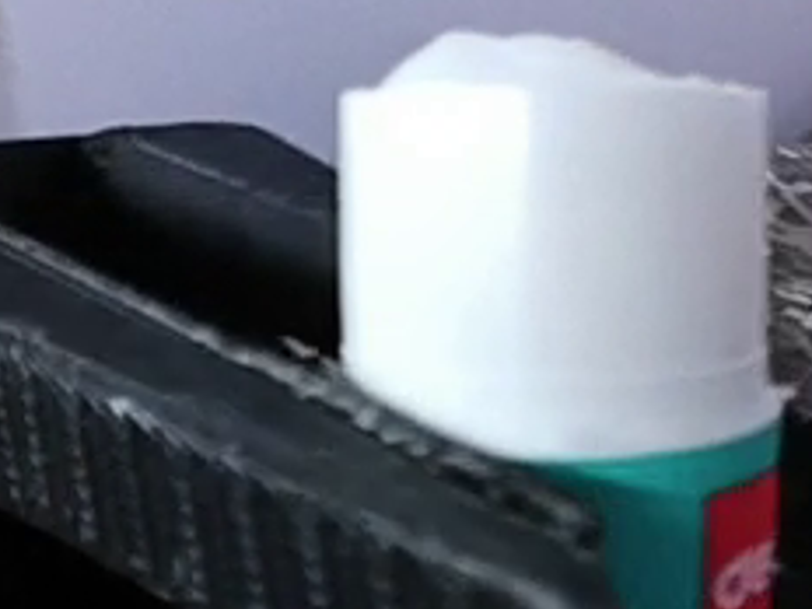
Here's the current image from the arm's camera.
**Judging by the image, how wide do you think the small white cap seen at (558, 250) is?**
2.1cm

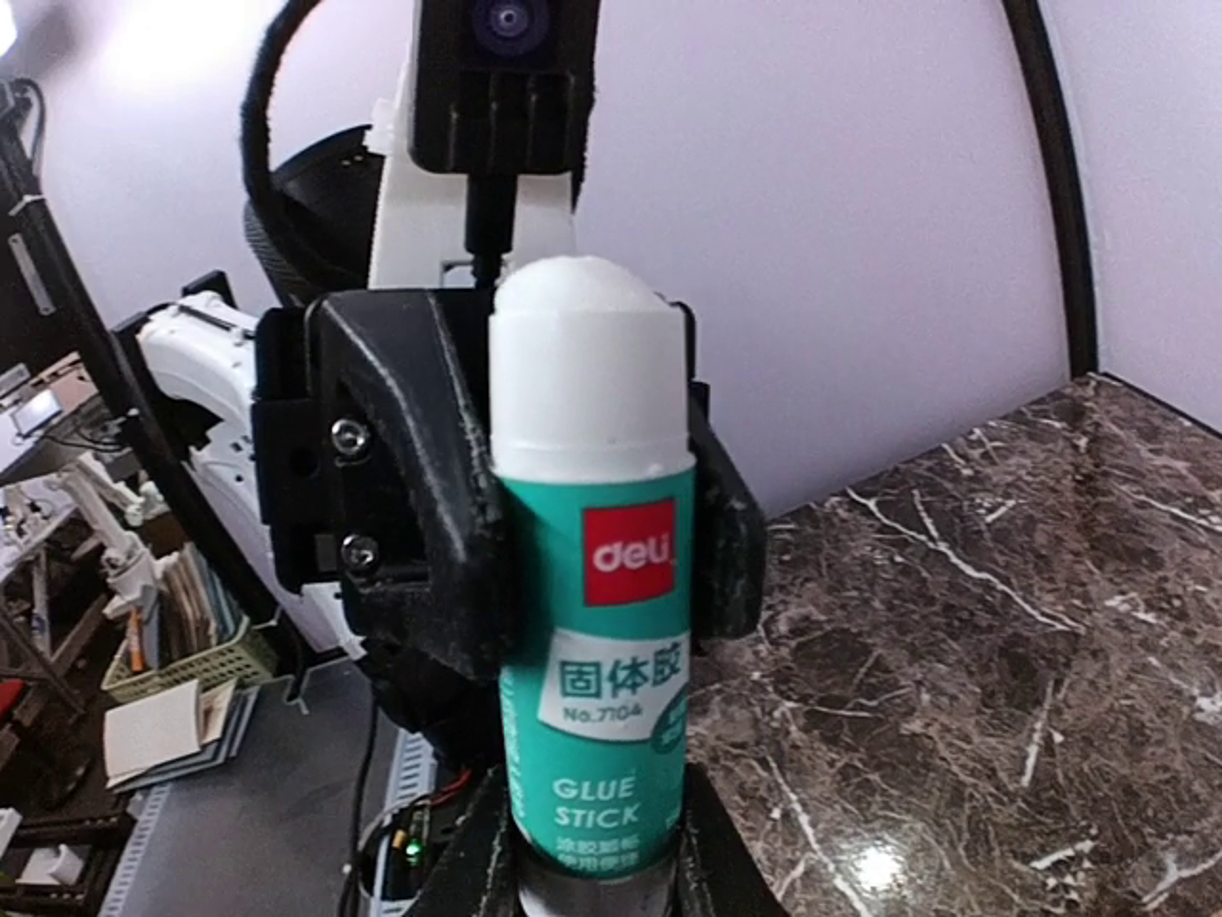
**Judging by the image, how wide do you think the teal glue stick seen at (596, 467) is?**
1.8cm

